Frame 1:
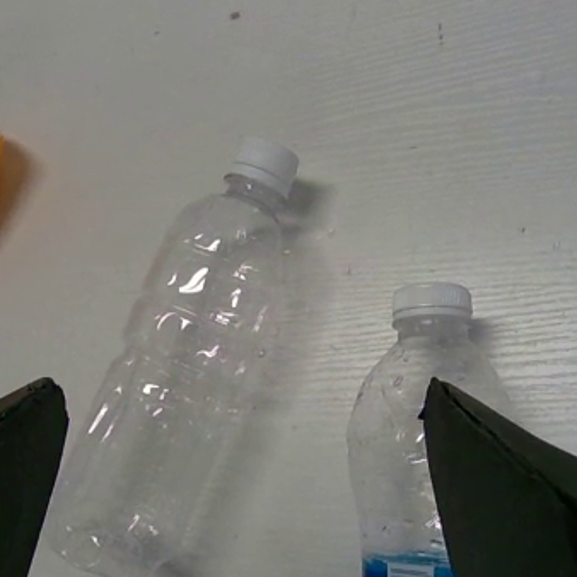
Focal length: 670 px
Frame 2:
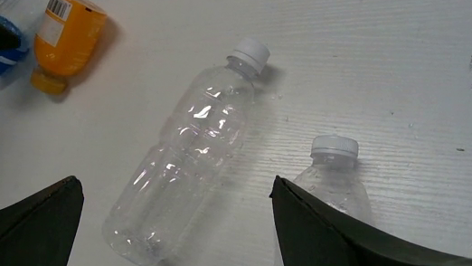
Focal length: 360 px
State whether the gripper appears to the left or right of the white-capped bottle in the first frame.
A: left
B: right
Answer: B
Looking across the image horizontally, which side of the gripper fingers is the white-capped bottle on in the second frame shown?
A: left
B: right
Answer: A
